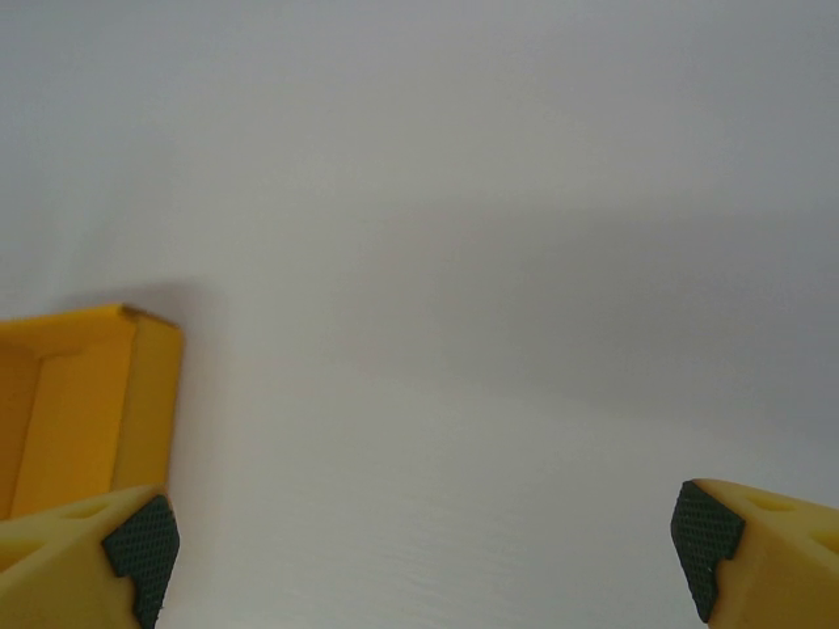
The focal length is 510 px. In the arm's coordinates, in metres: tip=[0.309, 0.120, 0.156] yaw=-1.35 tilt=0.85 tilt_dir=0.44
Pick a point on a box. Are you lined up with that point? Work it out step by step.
Box: at (92, 408)
Going straight down, the gripper lands at: (505, 507)
Gap right in the picture ~ -0.228 m
Gap up in the picture ~ 0.054 m
Picture right, in the arm's axes = (cos(yaw), sin(yaw)) = (cos(-1.35), sin(-1.35)) = (0.219, -0.976)
Picture up, in the arm's axes = (-sin(yaw), cos(yaw)) = (0.976, 0.219)
Move = gap right * picture right + gap up * picture up = -0.228 * (0.219, -0.976) + 0.054 * (0.976, 0.219) = (0.003, 0.234) m
Goal = tip + move = (0.309, 0.120) + (0.003, 0.234) = (0.312, 0.354) m
Length of the move = sqrt(0.003**2 + 0.234**2) = 0.234 m
Lined up (within 0.02 m)? 0.234 >= 0.02, so no
